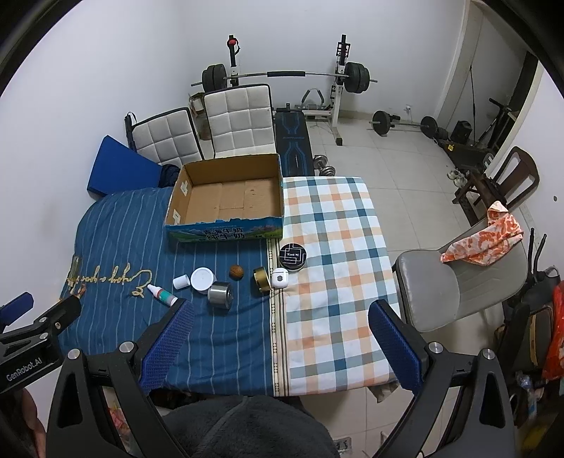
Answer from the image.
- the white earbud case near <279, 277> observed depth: 0.554 m
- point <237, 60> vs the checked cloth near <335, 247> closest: The checked cloth near <335, 247>
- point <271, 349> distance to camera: 0.483 m
